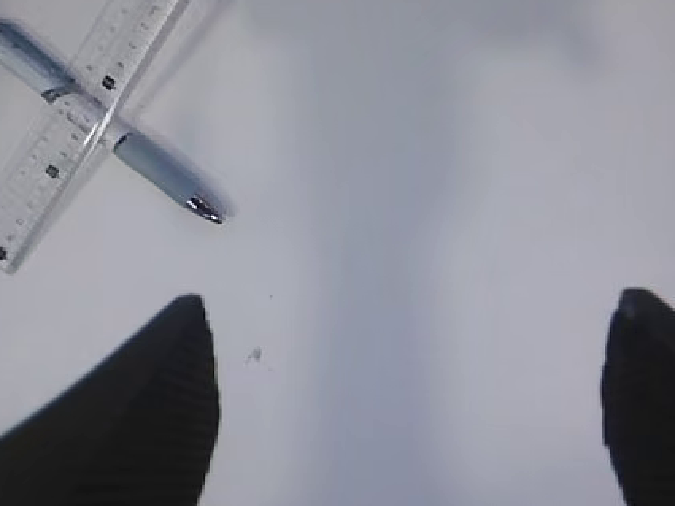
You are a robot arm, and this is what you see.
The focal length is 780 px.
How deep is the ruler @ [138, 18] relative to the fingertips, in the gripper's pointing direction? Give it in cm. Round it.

22 cm

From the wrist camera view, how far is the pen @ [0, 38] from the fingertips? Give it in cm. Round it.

29 cm

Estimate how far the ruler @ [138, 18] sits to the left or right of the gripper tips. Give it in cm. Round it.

10 cm to the left

